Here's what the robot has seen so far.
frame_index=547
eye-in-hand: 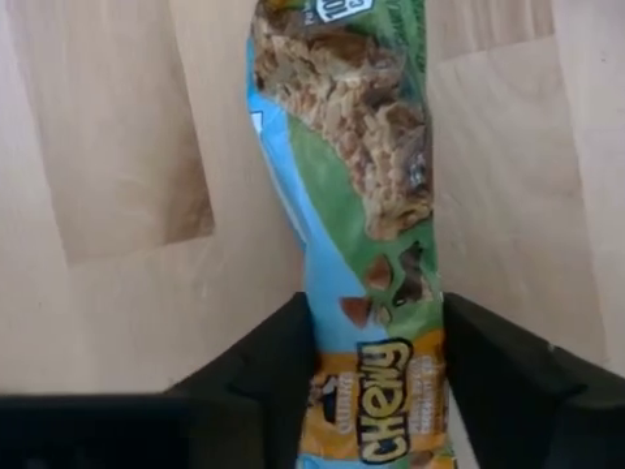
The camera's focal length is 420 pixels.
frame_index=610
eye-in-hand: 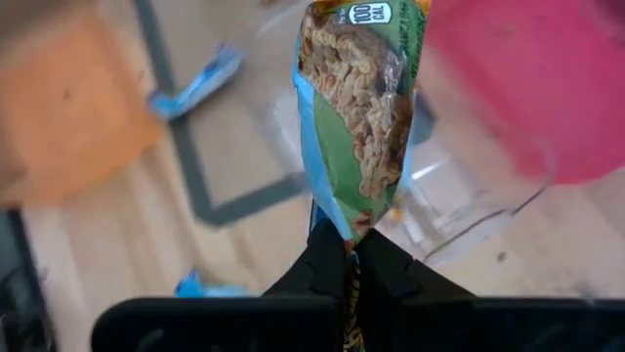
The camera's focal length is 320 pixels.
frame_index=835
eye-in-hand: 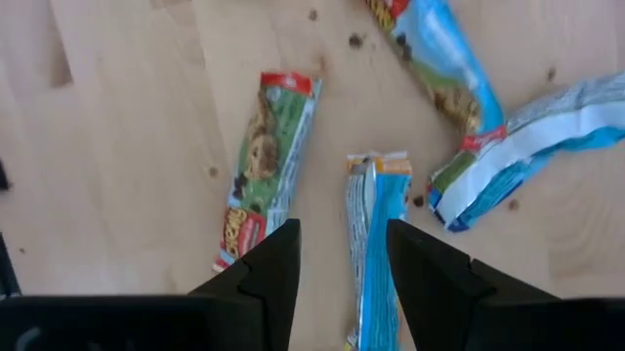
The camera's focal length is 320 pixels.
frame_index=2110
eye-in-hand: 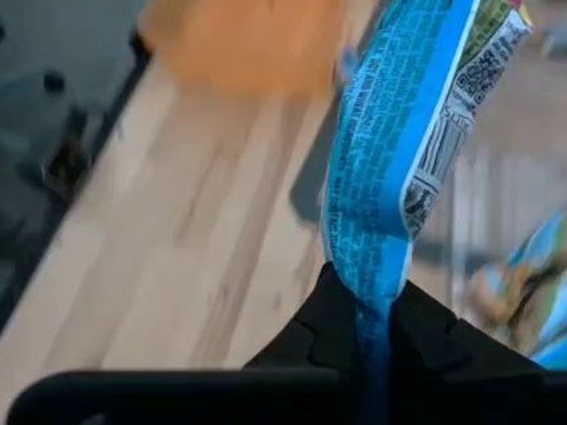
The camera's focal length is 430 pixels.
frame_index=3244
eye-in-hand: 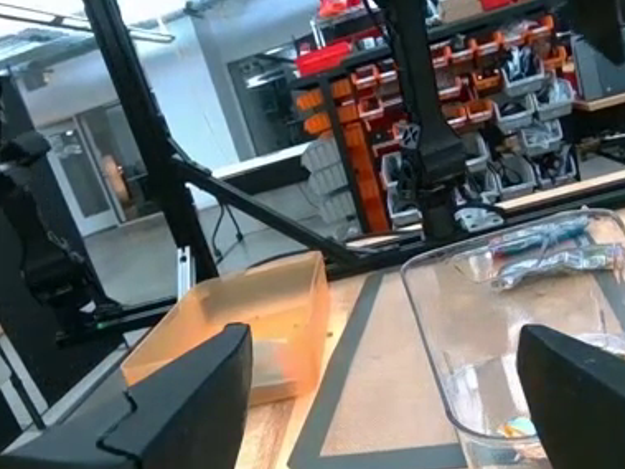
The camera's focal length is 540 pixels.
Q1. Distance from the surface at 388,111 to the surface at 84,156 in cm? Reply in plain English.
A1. That's roughly 340.5cm.

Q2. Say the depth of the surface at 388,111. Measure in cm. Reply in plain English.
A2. The surface at 388,111 sits about 249.7cm away.

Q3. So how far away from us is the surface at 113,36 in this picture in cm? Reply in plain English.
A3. I'd estimate 74.1cm.

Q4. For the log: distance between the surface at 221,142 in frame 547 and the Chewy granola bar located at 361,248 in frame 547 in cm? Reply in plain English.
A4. I get 5.2cm.

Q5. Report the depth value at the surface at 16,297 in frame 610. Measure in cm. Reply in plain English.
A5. Around 34.8cm.

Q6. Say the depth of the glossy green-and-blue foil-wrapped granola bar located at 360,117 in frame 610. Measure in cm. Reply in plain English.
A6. Approximately 8.4cm.

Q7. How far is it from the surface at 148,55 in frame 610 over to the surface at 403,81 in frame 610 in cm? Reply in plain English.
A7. Just about 44.2cm.

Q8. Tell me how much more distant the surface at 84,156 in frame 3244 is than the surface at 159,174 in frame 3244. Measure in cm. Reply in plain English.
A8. Around 413.1cm, I think.

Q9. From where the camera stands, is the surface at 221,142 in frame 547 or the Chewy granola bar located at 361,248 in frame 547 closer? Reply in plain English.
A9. The Chewy granola bar located at 361,248 in frame 547 is the nearer one.

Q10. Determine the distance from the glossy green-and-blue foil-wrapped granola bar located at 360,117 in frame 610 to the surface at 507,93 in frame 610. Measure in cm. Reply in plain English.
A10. That's roughly 34.1cm.

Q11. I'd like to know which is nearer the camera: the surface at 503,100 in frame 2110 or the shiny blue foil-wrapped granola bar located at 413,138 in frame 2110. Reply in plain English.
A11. The shiny blue foil-wrapped granola bar located at 413,138 in frame 2110 is nearer the lens.

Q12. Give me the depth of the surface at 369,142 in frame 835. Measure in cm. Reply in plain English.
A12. Maybe 19.6cm.

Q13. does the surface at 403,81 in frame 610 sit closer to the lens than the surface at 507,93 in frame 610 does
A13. Yes.

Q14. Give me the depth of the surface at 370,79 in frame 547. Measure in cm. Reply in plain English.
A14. That's 7.9cm.

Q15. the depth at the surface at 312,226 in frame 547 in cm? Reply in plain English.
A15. That's 8.6cm.

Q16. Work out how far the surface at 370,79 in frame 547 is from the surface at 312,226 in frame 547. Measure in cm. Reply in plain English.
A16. About 3.0cm apart.

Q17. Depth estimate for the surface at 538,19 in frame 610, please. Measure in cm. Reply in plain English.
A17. About 36.5cm from the camera.

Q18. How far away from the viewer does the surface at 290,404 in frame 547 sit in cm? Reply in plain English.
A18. Looks like 7.2cm.

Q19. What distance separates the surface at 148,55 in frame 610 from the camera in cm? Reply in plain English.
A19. Roughly 42.3cm.

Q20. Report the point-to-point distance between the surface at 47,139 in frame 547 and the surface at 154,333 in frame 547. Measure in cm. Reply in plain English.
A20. 6.3cm

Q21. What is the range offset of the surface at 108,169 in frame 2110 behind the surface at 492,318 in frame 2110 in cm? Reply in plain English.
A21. Around 12.3cm deeper.

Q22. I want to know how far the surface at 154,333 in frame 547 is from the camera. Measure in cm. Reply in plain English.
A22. 12.1cm or so.

